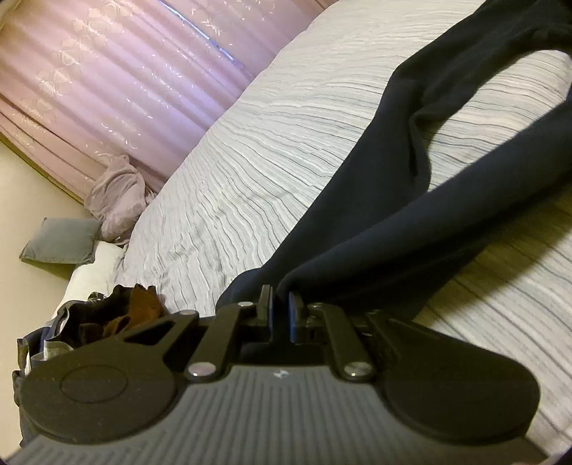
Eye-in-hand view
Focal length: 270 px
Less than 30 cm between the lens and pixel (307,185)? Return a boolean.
false
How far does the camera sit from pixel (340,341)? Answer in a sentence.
The depth of pixel (340,341) is 7.8 cm.
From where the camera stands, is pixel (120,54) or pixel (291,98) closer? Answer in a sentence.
Of pixel (120,54) and pixel (291,98), the one in front from the camera's view is pixel (291,98).
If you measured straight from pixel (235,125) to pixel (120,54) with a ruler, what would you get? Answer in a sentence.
Pixel (235,125) and pixel (120,54) sit about 123.6 cm from each other.
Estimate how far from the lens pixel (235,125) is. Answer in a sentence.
The scene depth at pixel (235,125) is 92.8 cm.
